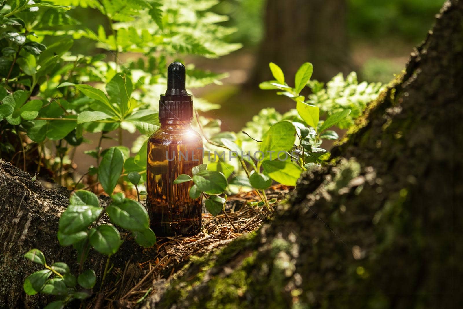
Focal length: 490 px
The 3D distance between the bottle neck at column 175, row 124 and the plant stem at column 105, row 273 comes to 95mm.
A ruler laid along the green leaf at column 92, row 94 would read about 37mm.
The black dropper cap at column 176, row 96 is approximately 19mm in width.
